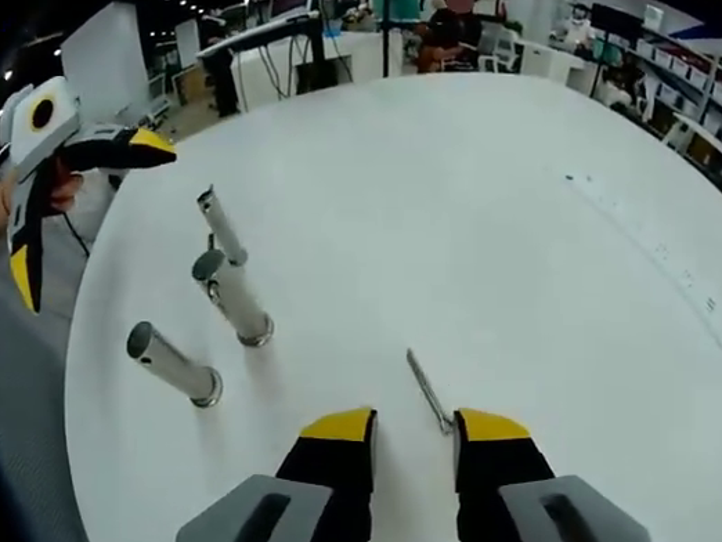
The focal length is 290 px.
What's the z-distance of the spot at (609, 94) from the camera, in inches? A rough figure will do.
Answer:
85
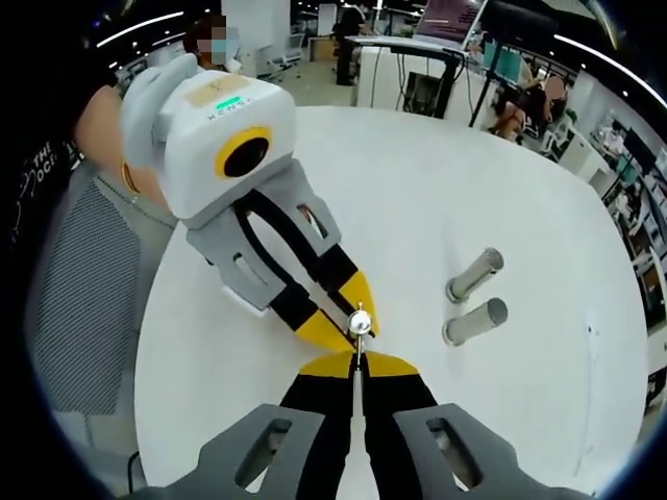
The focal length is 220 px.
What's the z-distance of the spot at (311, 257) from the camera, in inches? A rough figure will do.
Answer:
5
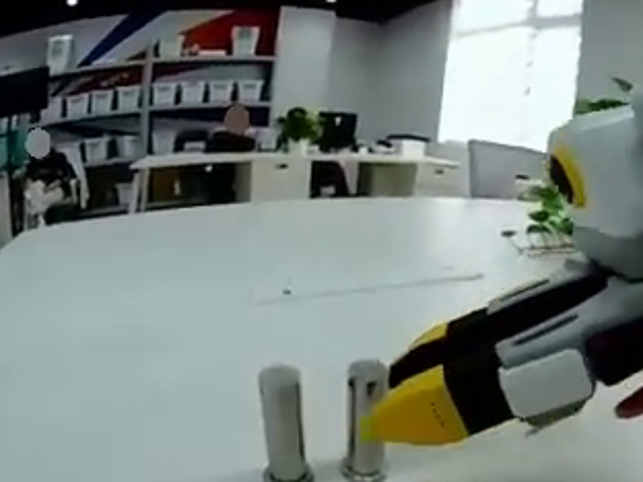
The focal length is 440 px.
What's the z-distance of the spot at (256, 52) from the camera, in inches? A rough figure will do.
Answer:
204
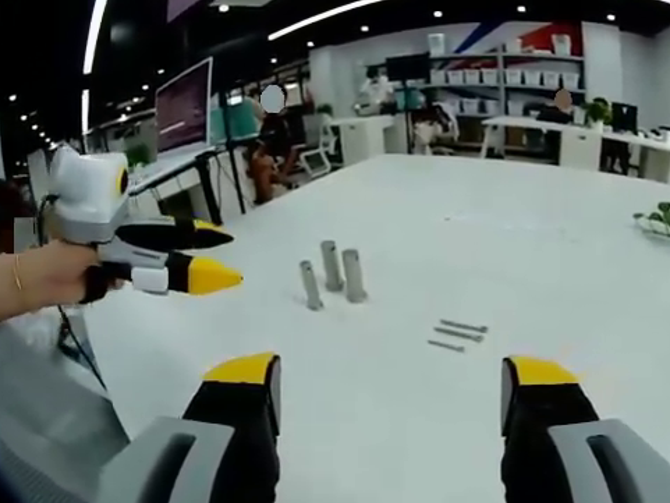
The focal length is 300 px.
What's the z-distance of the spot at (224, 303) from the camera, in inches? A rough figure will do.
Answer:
16
